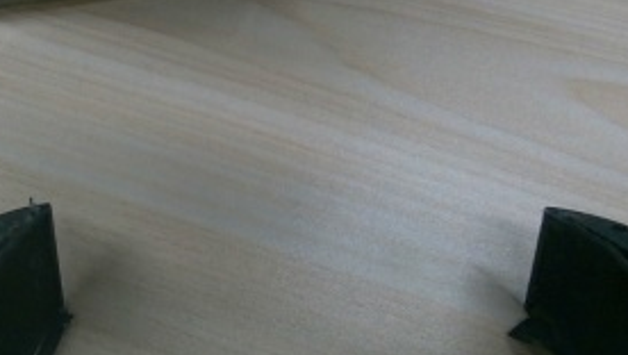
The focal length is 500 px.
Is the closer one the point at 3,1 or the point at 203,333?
the point at 203,333

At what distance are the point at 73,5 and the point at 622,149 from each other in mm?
145

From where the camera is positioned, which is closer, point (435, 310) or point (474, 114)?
point (435, 310)

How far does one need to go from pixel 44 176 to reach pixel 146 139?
0.081ft

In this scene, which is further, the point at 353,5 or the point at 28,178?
the point at 353,5

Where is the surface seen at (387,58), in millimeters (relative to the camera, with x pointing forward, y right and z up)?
(134, 19, 31)

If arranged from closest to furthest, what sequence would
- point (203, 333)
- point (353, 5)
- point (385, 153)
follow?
1. point (203, 333)
2. point (385, 153)
3. point (353, 5)

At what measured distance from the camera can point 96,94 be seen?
11.7cm

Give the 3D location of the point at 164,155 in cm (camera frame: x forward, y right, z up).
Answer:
(11.1, -3.5, 0.5)

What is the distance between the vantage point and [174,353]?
0.303ft

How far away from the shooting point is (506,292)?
10.8cm

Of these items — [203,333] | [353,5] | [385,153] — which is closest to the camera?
[203,333]

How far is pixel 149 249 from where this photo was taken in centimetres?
10.1

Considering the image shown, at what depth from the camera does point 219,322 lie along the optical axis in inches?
3.80

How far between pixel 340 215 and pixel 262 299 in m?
0.026

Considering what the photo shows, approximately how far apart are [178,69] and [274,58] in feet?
0.082

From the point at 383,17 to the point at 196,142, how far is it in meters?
0.064

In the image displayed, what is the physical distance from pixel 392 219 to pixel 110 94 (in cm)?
7.4

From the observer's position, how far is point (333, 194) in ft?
0.371

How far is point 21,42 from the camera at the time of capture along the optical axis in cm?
12.3

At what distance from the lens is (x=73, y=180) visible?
106 mm

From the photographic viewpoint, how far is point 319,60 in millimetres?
131

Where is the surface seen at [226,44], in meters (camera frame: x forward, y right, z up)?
(0.130, -0.023, 0.035)
